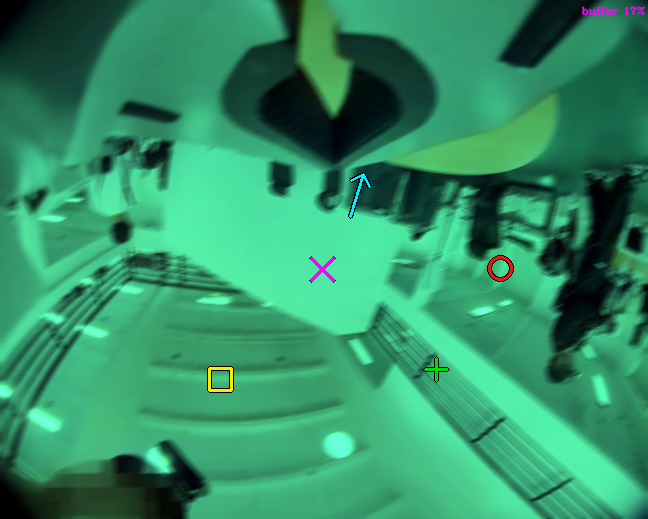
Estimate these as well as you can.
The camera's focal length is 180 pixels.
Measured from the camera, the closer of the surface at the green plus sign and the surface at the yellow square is the surface at the green plus sign.
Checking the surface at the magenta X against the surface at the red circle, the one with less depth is the surface at the magenta X.
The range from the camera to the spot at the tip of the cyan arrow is 2.00 metres.
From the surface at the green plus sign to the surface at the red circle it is 5.06 metres.
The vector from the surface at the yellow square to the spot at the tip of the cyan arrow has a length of 6.71 metres.
